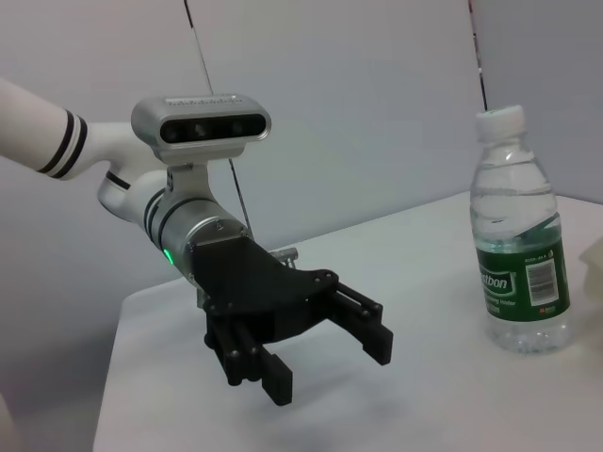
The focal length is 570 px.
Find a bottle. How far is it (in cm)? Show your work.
Location: (515, 223)
Opposite edges: (498, 110), (536, 352)
Size in the image = √((536 − 498)² + (352 − 110)²) = 245 px
True size ≈ 17.7 cm
Distance = focal length × true size ÷ size in the image = 570 × 17.7 ÷ 245 = 41.2 cm
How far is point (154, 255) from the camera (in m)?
0.820
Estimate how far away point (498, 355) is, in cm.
43.7
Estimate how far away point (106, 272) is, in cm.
80.9
